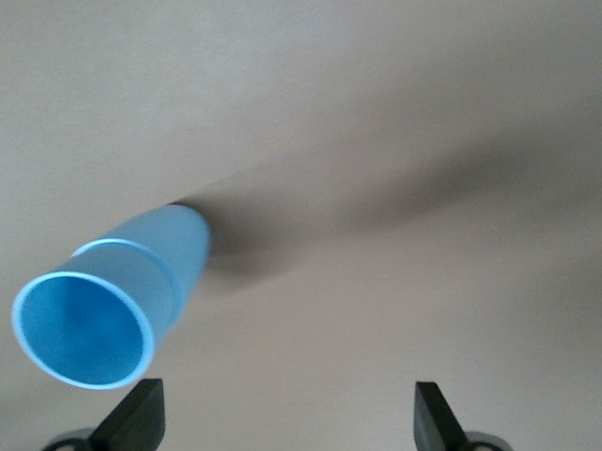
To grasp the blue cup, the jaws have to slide left.
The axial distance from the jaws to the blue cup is 11.0 centimeters.
